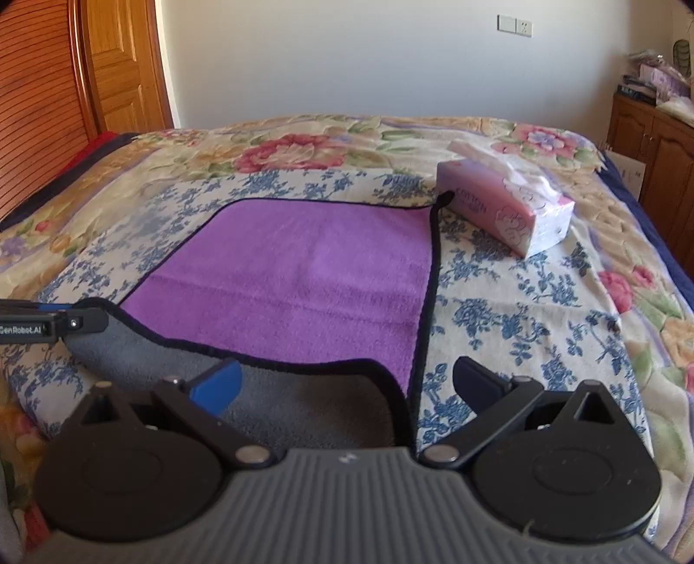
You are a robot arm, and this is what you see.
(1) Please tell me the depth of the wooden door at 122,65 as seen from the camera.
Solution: The wooden door at 122,65 sits about 109.6 centimeters away.
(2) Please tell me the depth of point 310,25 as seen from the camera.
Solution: Point 310,25 sits about 120.2 centimeters away.
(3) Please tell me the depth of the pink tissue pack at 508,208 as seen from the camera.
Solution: The pink tissue pack at 508,208 sits about 29.5 centimeters away.
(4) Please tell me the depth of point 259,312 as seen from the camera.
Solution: Point 259,312 sits about 25.4 centimeters away.
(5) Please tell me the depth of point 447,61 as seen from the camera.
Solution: Point 447,61 sits about 120.7 centimeters away.
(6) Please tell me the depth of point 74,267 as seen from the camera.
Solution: Point 74,267 sits about 33.9 centimeters away.
